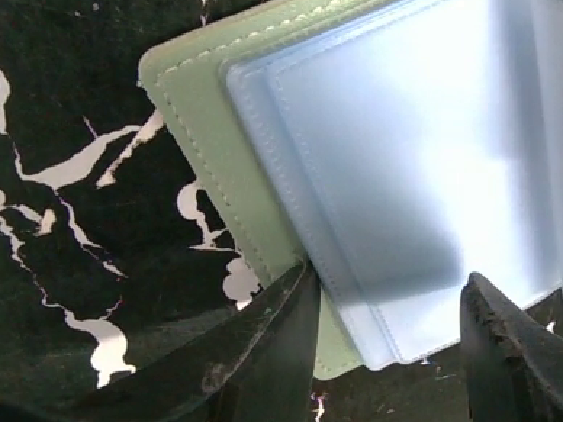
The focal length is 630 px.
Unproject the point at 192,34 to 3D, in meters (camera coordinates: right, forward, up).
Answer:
(-0.015, 0.113, 0.031)

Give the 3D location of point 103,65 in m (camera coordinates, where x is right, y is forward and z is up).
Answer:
(-0.030, 0.115, 0.025)

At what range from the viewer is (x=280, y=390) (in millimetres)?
102

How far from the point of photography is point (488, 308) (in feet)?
0.354

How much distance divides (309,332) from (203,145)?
1.73 inches

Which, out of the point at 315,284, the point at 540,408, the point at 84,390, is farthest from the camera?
the point at 84,390

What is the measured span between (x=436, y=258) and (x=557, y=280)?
0.045 meters

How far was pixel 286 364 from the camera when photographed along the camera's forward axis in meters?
0.108

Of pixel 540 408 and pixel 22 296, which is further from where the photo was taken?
pixel 22 296

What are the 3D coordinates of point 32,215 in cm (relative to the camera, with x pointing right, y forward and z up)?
(-4.6, 13.0, -0.1)

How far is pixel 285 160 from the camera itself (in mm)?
126

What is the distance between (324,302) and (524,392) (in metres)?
0.084

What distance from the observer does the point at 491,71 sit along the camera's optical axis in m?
0.123

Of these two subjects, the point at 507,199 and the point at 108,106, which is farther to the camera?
the point at 507,199

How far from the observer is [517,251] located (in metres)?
0.153

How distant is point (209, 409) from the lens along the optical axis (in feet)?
0.230

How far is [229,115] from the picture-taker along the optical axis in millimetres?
120

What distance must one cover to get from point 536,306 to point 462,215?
62 mm

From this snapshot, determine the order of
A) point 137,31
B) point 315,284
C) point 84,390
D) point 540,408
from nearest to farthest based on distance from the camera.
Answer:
point 540,408, point 137,31, point 315,284, point 84,390

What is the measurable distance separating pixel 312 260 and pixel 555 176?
0.197 ft

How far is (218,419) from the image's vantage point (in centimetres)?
7.0

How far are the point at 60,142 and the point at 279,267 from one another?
52mm

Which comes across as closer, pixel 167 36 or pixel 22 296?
pixel 167 36
